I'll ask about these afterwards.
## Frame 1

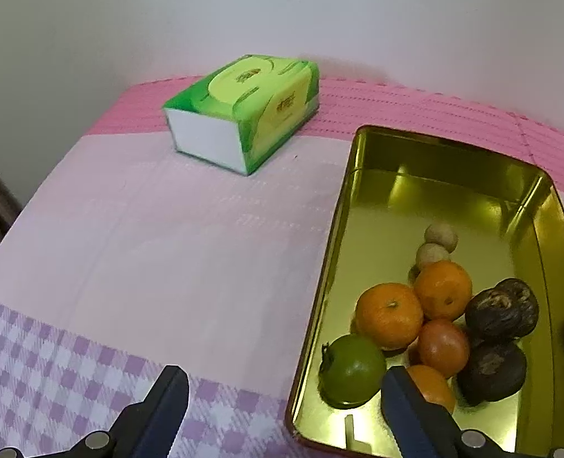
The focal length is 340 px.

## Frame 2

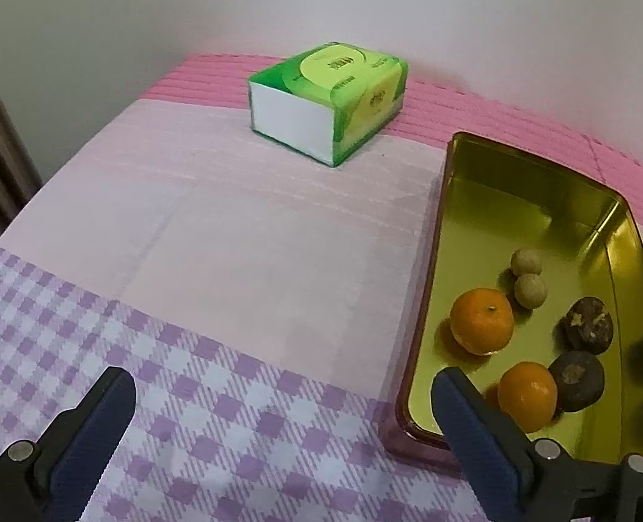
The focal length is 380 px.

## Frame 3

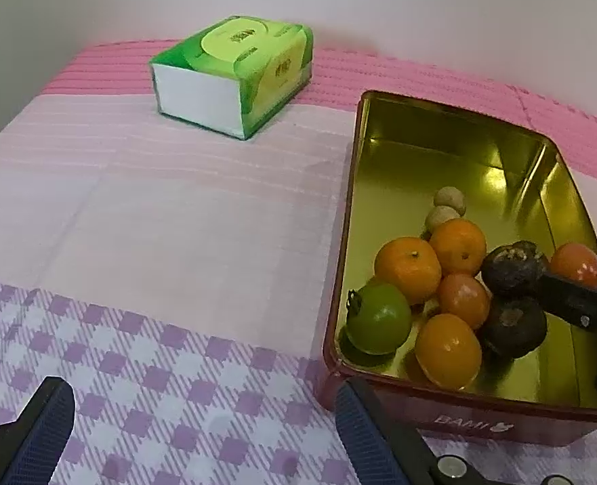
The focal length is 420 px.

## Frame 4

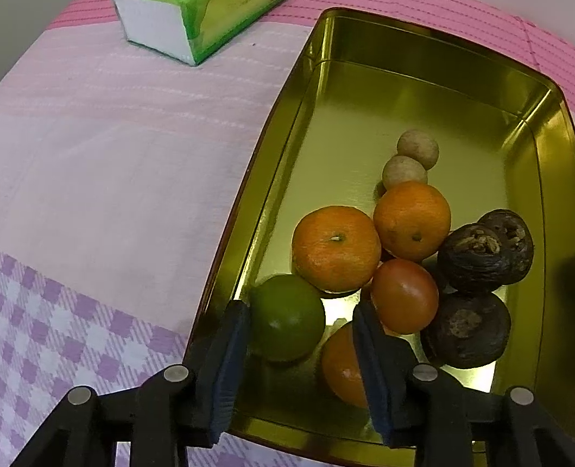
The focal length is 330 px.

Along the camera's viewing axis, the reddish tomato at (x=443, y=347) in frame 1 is 17 centimeters out.
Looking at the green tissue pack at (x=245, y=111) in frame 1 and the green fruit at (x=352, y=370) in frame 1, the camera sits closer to the green fruit.
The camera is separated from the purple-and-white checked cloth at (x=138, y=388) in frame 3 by 20 centimeters.
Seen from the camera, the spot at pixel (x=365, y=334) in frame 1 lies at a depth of 18 centimeters.
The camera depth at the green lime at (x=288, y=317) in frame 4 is 13 centimeters.
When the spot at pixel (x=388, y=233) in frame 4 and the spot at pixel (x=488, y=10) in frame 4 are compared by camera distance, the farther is the spot at pixel (x=488, y=10) in frame 4.
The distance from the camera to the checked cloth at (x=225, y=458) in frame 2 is 17 centimeters.
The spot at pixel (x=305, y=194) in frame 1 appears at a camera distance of 29 centimeters.
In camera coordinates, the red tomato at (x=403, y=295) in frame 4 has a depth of 13 centimeters.
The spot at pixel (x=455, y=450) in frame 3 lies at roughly 19 centimeters from the camera.
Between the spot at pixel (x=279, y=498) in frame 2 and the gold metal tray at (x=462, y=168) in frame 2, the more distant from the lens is the gold metal tray at (x=462, y=168) in frame 2.
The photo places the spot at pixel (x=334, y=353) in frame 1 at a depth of 17 centimeters.
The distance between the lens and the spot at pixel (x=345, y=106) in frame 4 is 21 centimeters.
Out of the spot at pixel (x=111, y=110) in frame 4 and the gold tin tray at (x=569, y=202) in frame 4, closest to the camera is the gold tin tray at (x=569, y=202) in frame 4.
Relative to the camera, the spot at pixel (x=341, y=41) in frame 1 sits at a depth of 39 centimeters.
